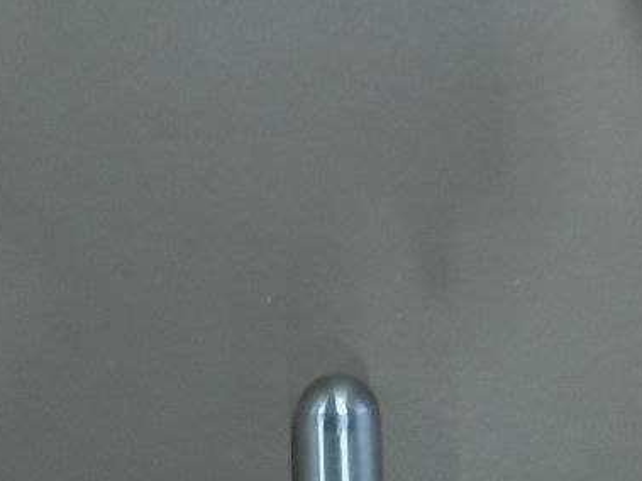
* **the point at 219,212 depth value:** 24 cm
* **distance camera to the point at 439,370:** 24 cm
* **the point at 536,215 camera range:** 24 cm
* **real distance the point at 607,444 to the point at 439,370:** 6 cm
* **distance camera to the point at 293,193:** 24 cm
